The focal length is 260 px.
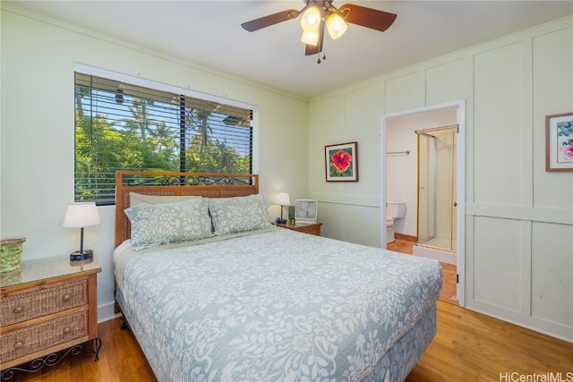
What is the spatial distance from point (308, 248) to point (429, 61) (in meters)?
2.49

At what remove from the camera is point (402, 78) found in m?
3.08

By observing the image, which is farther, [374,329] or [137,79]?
[137,79]

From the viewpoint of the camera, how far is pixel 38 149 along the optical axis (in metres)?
2.07

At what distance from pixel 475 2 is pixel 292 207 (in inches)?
109

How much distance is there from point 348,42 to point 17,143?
2.91 metres

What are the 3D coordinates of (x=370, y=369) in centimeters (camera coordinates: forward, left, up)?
(110, -36, -77)

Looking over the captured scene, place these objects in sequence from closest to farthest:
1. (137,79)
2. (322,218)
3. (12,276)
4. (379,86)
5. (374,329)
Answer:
1. (374,329)
2. (12,276)
3. (137,79)
4. (379,86)
5. (322,218)

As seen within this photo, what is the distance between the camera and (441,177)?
437 cm

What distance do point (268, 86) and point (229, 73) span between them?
2.01 feet

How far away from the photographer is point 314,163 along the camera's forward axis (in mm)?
4176

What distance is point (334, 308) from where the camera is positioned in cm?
111

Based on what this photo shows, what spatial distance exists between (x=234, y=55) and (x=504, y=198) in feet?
9.92

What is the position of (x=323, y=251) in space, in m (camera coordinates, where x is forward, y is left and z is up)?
(2.01, -0.29, -0.48)

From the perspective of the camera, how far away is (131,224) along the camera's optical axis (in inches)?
92.7

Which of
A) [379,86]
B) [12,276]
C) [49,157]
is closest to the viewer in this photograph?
[12,276]

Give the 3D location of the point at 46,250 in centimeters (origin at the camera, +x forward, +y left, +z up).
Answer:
(210, 197, -49)

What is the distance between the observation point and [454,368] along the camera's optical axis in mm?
1770

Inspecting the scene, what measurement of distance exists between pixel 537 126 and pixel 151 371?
11.9ft

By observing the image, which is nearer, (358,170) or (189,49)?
(189,49)

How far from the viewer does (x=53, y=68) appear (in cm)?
213

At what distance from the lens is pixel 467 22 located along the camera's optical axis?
2.15 metres

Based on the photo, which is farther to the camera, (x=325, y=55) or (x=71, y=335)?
(x=325, y=55)
